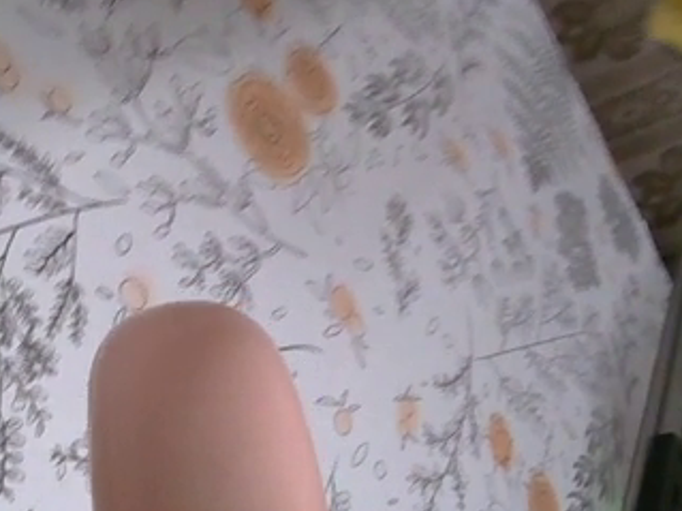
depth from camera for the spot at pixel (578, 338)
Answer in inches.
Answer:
18.0 inches
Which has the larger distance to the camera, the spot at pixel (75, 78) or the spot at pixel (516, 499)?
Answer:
the spot at pixel (516, 499)
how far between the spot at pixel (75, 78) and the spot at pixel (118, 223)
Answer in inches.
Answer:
1.7 inches
